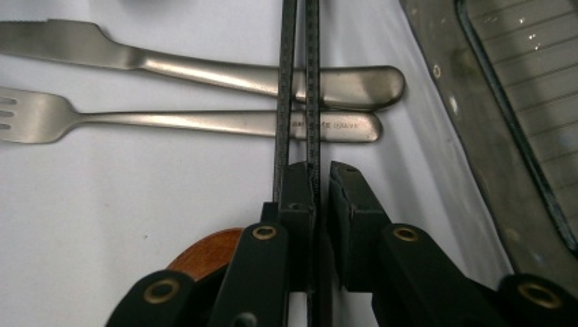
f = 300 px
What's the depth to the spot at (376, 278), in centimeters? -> approximately 6.7cm
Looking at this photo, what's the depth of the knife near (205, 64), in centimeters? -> approximately 12.1cm
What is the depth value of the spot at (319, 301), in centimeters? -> approximately 8.7cm
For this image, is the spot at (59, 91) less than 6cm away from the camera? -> no
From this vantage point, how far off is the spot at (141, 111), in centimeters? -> approximately 12.3cm
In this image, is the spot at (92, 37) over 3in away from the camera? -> yes
